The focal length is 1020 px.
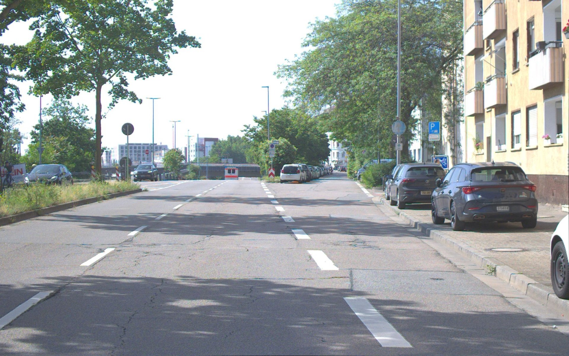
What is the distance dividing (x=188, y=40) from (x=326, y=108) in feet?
57.8

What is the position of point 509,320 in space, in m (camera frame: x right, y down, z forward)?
(2.29, 1.46, 10.24)

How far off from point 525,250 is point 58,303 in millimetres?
8707

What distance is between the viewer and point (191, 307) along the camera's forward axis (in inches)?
414

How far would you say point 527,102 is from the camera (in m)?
35.6

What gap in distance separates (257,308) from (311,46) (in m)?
67.5

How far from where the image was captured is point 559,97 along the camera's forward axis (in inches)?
1195

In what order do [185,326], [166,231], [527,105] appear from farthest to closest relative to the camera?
[527,105] > [166,231] > [185,326]

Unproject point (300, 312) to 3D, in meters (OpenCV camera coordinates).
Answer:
(0.18, 1.42, 10.48)

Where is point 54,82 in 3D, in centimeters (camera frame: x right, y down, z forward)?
(-989, -395, 4413)

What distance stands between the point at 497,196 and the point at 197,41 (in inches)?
1031

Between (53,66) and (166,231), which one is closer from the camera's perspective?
(166,231)

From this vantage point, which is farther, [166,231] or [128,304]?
[166,231]

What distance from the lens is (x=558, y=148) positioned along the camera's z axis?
99.8 feet

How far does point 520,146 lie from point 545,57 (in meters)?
7.20

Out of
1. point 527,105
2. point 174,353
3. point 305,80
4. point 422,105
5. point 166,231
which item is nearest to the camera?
point 174,353

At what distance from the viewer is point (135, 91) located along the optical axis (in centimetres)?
4469

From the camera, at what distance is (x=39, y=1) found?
2968 cm

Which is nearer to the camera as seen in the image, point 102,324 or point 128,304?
point 102,324

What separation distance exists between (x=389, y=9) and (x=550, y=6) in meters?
29.4

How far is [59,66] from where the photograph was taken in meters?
41.1

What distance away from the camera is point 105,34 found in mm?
43078

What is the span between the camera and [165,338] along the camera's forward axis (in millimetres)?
8728
